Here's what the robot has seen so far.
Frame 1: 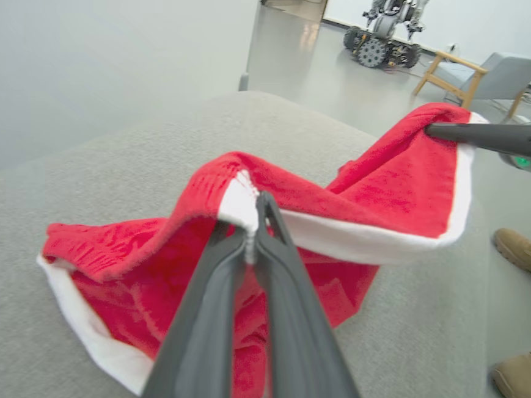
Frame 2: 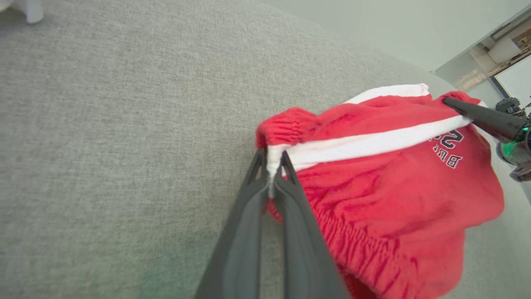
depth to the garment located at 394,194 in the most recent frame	158 mm
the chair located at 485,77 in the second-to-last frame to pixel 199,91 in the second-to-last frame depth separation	889 mm
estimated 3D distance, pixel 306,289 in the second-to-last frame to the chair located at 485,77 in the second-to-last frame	2259 mm
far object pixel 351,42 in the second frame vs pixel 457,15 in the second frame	pixel 457,15 in the second frame
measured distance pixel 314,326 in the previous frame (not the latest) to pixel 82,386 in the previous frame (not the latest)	177 mm
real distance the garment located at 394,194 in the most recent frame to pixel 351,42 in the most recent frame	240 mm
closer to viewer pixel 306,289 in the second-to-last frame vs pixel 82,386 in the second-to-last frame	pixel 306,289 in the second-to-last frame
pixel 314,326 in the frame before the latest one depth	63 mm
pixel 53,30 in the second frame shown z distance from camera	113 mm
